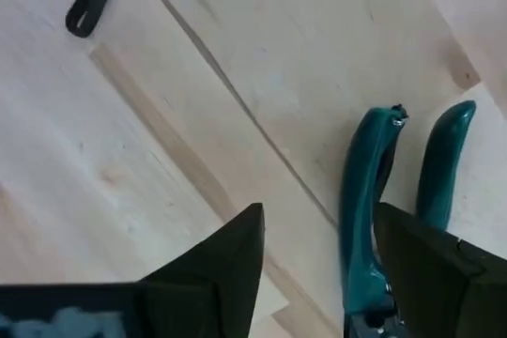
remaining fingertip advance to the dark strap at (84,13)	0.051 m.
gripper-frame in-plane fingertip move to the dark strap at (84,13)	0.104 m to the left, 0.072 m up.
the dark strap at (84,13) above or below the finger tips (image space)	Above.
